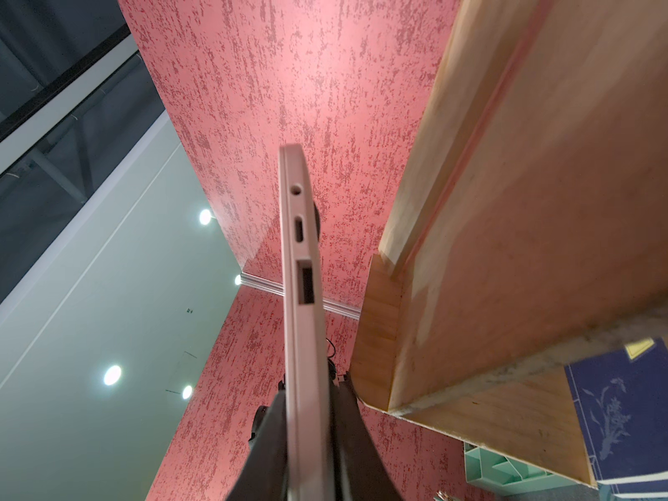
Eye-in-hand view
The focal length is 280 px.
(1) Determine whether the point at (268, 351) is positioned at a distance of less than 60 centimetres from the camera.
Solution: No
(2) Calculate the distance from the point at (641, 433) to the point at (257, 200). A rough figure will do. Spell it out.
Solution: Sixty-seven centimetres
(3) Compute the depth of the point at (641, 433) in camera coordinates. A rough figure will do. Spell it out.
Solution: Twenty-six centimetres
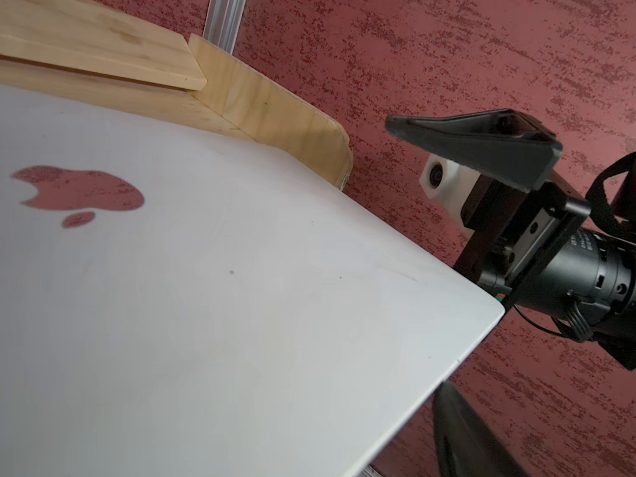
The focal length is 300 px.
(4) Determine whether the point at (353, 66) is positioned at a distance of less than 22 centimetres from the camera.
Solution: No
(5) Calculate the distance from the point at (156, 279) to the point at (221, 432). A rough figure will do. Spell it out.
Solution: Four centimetres
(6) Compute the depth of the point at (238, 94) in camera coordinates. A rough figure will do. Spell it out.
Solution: Twenty-nine centimetres
